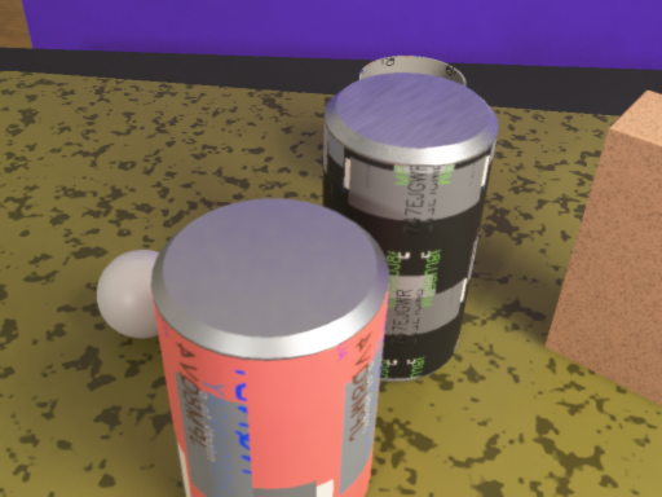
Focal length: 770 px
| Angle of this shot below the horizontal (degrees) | 39 deg |
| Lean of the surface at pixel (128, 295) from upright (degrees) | 40 deg |
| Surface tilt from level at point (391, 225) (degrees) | 90 deg |
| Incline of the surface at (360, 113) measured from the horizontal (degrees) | 0 deg |
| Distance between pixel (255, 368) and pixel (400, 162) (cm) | 9.4 cm |
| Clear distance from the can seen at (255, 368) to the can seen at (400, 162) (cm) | 2.1 cm |
